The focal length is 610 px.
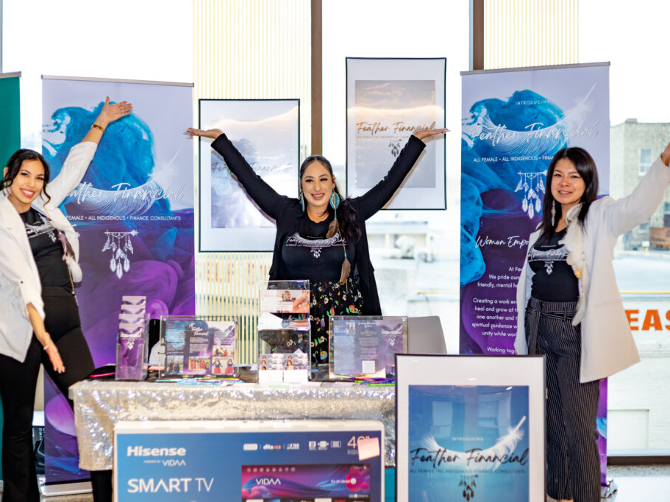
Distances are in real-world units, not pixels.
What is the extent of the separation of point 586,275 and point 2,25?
3892 mm

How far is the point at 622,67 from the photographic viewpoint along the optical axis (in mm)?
3866

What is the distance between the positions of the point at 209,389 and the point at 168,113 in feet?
6.86

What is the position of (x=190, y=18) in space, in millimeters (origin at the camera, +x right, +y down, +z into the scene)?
(-944, -1518, 3972)

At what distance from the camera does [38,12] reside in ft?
13.0

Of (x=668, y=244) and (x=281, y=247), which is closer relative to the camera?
(x=281, y=247)

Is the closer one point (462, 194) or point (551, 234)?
point (551, 234)

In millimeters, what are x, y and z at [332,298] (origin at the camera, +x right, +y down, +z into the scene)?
(-14, 223, 2881)

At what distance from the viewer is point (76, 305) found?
9.57 ft

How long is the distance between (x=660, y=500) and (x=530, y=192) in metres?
1.85

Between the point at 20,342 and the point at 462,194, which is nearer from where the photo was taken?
the point at 20,342

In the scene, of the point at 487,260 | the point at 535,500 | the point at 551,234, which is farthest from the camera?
the point at 487,260

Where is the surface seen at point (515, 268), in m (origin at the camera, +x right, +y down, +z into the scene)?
(1.08, 0.11, 3.64)

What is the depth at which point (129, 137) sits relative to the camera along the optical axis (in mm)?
3670

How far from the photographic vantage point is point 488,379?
2.22 meters

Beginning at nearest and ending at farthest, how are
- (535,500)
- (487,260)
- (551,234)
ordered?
(535,500)
(551,234)
(487,260)

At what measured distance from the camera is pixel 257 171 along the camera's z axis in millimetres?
3894

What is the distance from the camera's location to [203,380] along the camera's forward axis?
2.35 meters

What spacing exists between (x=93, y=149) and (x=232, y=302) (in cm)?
130

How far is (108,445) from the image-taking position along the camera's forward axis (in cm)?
229

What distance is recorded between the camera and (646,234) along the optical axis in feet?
13.5

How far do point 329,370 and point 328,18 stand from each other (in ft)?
8.40

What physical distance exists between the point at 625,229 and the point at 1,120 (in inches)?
134
